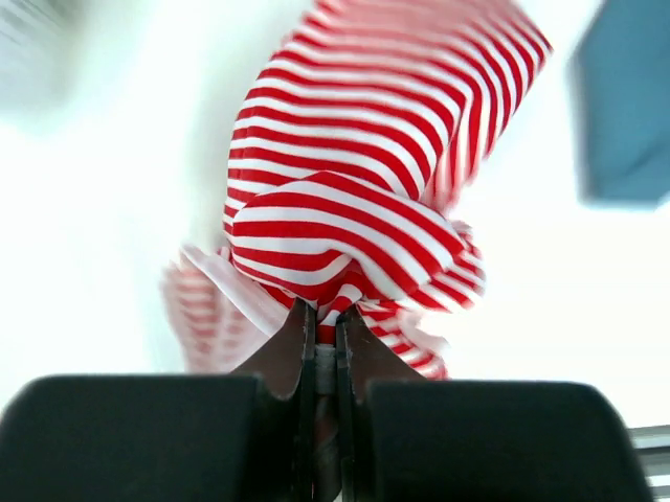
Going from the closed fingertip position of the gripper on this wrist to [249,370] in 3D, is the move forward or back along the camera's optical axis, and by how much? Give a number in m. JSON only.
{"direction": "back", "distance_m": 0.067}

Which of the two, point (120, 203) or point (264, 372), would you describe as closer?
point (264, 372)

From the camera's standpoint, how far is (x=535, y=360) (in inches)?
11.94

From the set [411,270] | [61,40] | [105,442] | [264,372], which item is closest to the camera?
[105,442]

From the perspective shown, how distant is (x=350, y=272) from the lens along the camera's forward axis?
13.2 cm

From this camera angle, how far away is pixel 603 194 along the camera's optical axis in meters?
0.287

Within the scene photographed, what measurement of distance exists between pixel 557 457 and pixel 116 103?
0.328 metres

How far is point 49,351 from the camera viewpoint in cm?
30.2

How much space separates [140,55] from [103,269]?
153 mm

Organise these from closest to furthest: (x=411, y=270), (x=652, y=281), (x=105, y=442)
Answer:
1. (x=105, y=442)
2. (x=411, y=270)
3. (x=652, y=281)

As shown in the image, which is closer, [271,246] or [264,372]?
[264,372]

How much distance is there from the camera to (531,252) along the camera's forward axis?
294 mm

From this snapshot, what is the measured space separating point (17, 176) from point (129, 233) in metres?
0.089

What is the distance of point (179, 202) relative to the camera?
0.290 meters

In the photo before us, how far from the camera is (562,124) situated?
284mm

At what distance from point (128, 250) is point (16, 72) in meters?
0.141

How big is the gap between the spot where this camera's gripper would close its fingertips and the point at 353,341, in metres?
0.052

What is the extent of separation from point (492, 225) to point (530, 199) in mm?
32

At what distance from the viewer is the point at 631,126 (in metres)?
0.277

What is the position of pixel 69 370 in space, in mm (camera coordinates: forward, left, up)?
(304, 201, -87)

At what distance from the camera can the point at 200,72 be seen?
0.281m

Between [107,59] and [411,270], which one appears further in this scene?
[107,59]

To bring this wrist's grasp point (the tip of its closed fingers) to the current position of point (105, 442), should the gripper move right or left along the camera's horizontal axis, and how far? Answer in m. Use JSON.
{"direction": "left", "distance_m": 0.016}

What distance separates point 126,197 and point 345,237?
222 mm

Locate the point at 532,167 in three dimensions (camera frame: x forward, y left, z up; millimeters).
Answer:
(287, -139, 62)

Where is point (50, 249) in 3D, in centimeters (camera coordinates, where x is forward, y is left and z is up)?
(29.4, 20.8, 0.4)

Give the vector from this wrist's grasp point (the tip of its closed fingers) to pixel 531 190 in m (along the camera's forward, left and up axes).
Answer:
(0.140, -0.141, 0.065)
